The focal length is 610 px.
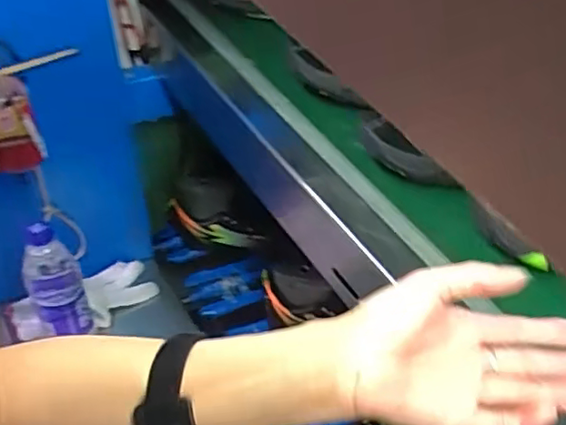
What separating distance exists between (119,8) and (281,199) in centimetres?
31.3

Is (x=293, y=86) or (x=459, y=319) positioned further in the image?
(x=293, y=86)

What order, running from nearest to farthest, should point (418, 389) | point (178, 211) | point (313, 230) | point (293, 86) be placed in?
point (418, 389)
point (293, 86)
point (313, 230)
point (178, 211)

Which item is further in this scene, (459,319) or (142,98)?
(142,98)

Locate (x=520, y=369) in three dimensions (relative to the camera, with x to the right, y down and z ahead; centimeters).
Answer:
(14.6, 9.7, 35.0)

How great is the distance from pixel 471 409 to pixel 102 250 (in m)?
0.786

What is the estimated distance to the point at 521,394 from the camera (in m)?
0.335

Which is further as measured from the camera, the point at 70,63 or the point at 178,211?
the point at 178,211

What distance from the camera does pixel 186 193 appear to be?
3.329 feet

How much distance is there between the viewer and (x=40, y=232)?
0.734 metres

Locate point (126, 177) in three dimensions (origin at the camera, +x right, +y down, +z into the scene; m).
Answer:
(-0.232, -0.044, 0.980)

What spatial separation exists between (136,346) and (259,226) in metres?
0.650

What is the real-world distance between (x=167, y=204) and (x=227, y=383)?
0.722 metres

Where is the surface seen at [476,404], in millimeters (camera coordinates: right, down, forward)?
(115, 114, 338)

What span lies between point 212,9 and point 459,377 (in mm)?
644

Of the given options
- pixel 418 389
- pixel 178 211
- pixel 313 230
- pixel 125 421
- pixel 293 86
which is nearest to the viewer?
pixel 418 389

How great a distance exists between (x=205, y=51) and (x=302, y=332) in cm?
51.9

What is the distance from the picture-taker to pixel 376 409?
319 mm

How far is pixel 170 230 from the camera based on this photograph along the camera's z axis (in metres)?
1.082

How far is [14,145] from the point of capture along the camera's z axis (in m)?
0.753

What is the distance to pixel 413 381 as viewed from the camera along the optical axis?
319 millimetres

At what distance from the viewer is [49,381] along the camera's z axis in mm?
359

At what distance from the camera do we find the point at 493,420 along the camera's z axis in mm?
332
